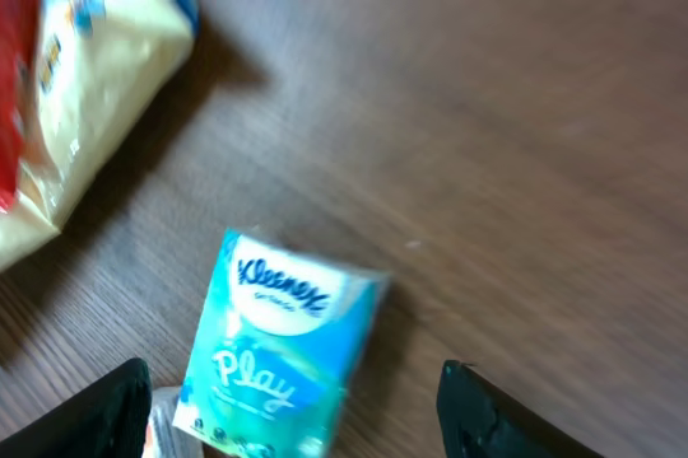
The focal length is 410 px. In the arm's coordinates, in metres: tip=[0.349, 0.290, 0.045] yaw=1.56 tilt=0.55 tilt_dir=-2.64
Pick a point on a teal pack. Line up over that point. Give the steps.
Teal pack: at (291, 303)
Spot straight below the gripper: (320, 351)
Gap right in the image ≈ -0.008 m
Gap up in the image ≈ 0.014 m
Image right, in the arm's axes = (cos(yaw), sin(yaw)) = (cos(1.56), sin(1.56)) = (0.011, 1.000)
Image up, in the arm's axes = (-sin(yaw), cos(yaw)) = (-1.000, 0.011)
Move = gap right × image right + gap up × image up = -0.008 × (0.011, 1.000) + 0.014 × (-1.000, 0.011) = (-0.014, -0.008) m
New position = tip + move = (0.349, 0.290) + (-0.014, -0.008) = (0.335, 0.282) m
Distance to move = √((-0.014)² + (-0.008)²) = 0.016 m
Already lined up (within 0.02 m)? 0.016 < 0.02, so yes
